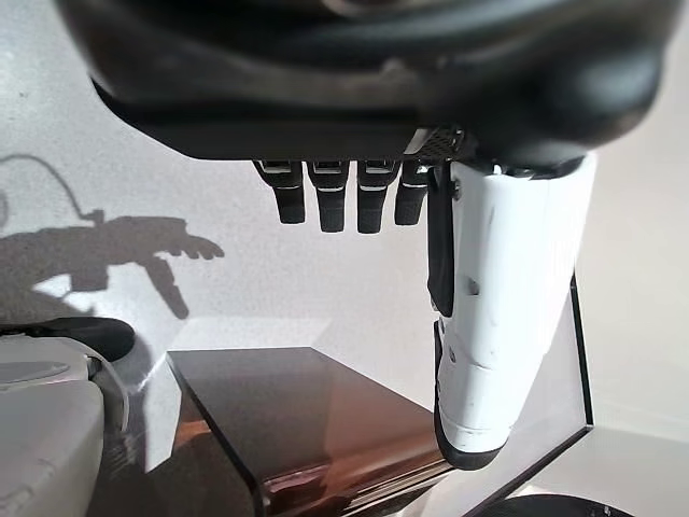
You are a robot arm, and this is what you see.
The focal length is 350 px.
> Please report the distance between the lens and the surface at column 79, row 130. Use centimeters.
53.0 centimeters
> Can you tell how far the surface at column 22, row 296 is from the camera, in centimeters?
46.5 centimeters
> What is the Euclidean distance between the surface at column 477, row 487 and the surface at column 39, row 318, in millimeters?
1141 millimeters
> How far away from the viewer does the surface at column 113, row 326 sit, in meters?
0.501 meters
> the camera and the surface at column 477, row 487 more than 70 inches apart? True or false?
false
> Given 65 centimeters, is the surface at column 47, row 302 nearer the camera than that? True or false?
true
